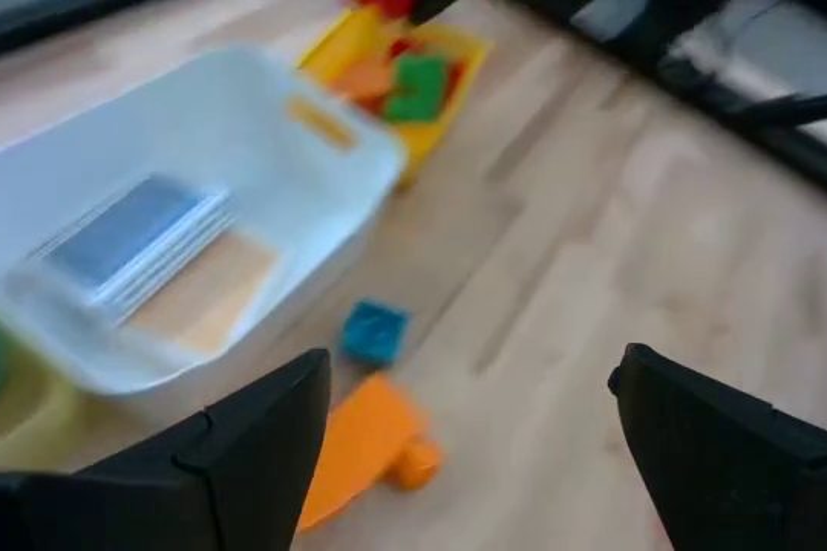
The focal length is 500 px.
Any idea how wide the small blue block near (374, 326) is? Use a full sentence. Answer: The width across the small blue block near (374, 326) works out to 3.5 centimeters.
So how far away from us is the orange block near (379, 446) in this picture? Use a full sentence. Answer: The estimated depth of the orange block near (379, 446) from the camera is 24.6 centimeters.
